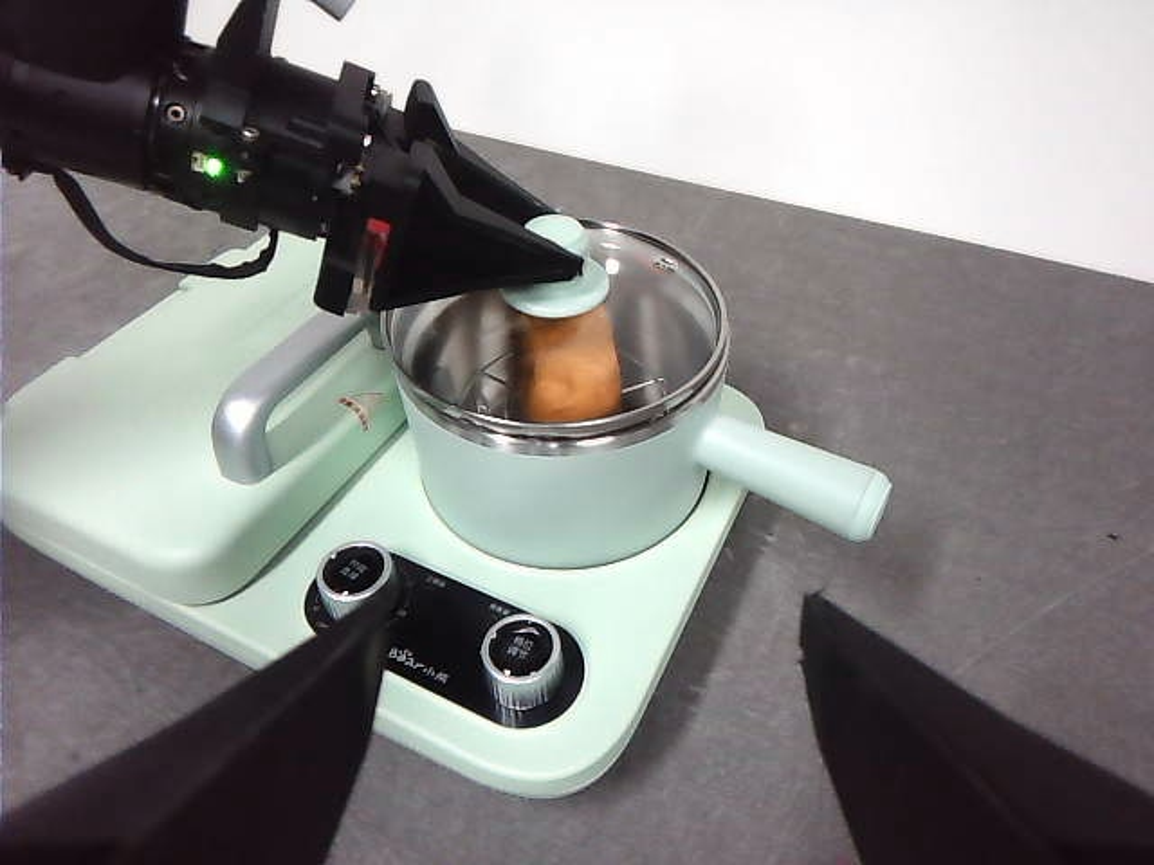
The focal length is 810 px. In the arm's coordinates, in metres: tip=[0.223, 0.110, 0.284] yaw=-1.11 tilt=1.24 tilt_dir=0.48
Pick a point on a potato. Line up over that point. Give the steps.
Potato: at (565, 366)
Spot straight below the gripper: below the image
Offset right in the image ≈ -0.018 m
Offset up in the image ≈ 0.223 m
Image right, in the arm's axes = (cos(yaw), sin(yaw)) = (cos(-1.11), sin(-1.11)) = (0.445, -0.896)
Image up, in the arm's axes = (-sin(yaw), cos(yaw)) = (0.896, 0.445)
Move = offset right × image right + offset up × image up = -0.018 × (0.445, -0.896) + 0.223 × (0.896, 0.445) = (0.192, 0.115) m
Goal = tip + move = (0.223, 0.110) + (0.192, 0.115) = (0.415, 0.225) m
Length of the move = √(0.192² + 0.115²) = 0.224 m
Already lined up (within 0.02 m)? 0.224 ≥ 0.02, so no
